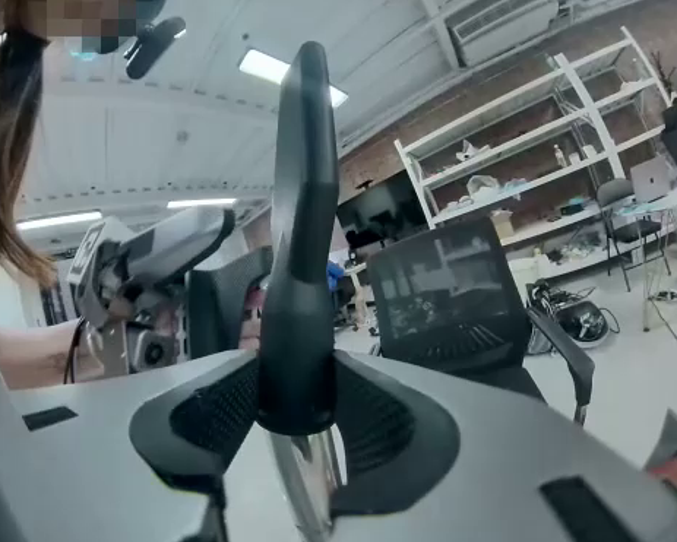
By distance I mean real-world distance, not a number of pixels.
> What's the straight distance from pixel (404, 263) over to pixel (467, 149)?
Straight line: 228.3cm.
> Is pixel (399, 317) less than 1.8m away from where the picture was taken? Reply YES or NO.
YES
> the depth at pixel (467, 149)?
Somewhere near 222.9cm.
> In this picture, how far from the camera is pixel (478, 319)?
71.3cm or so.
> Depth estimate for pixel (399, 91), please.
273.7cm or so.
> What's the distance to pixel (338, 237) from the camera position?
Depth: 407.8cm.
